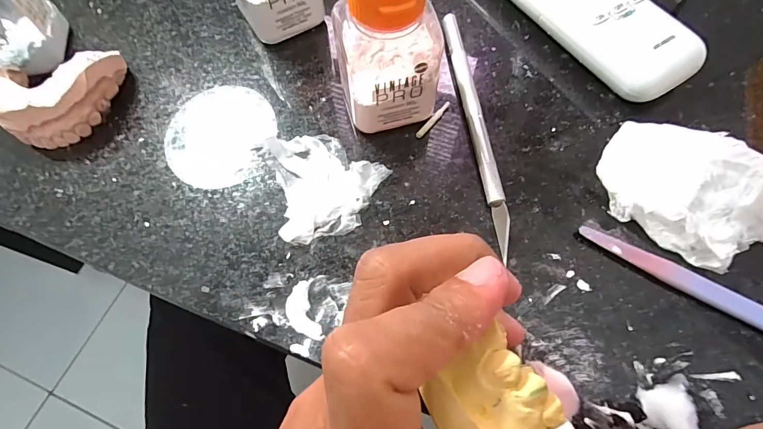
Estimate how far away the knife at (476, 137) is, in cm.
19.3
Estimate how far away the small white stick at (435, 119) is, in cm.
19.6
